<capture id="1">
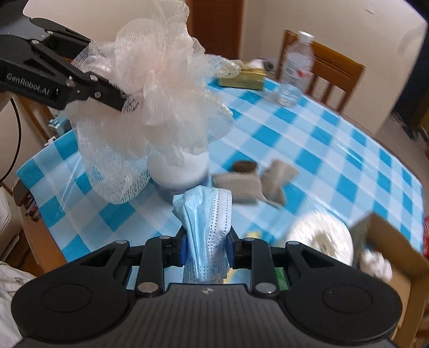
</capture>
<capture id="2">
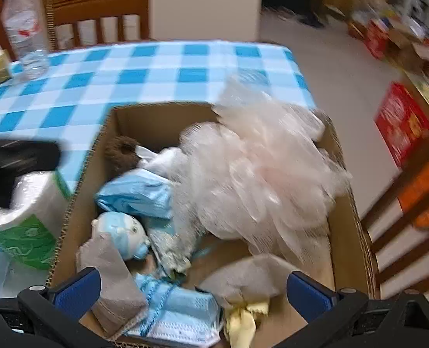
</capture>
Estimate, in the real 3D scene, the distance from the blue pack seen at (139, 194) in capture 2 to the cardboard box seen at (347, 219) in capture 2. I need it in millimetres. 193 millimetres
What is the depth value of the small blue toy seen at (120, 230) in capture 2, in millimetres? 234 millimetres
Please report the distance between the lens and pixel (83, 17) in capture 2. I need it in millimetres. 816 millimetres
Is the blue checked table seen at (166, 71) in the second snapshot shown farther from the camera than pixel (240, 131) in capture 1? Yes
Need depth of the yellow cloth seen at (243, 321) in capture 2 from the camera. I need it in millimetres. 207 millimetres
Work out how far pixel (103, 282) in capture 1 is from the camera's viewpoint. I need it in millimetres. 53 millimetres
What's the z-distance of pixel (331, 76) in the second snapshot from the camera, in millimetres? 2063 millimetres
